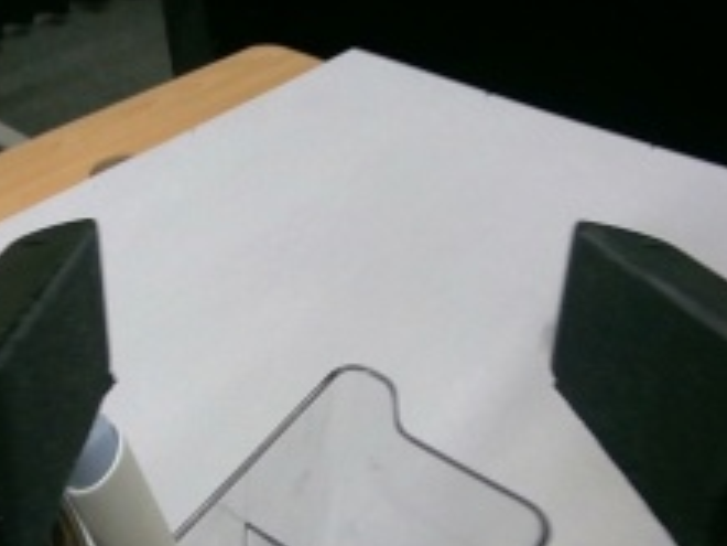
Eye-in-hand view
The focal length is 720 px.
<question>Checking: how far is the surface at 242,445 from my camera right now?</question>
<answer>28.3 centimeters.</answer>
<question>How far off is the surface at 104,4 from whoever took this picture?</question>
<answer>240.2 centimeters.</answer>
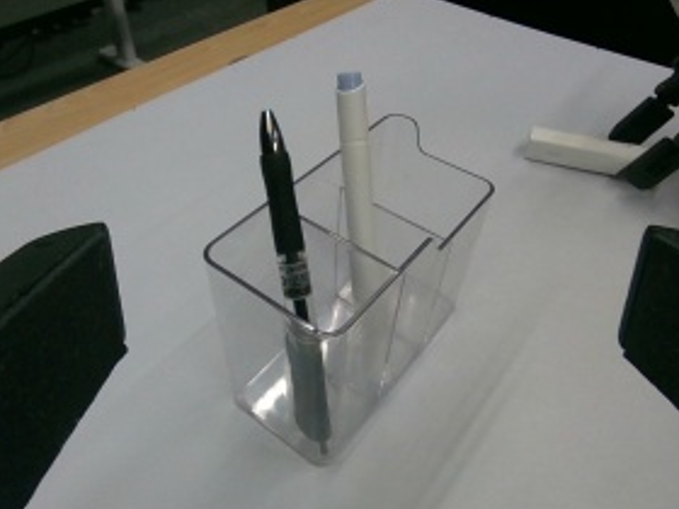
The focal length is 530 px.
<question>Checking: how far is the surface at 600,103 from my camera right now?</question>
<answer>47.4 centimeters.</answer>
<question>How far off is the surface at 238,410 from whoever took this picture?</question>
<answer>25.4 centimeters.</answer>
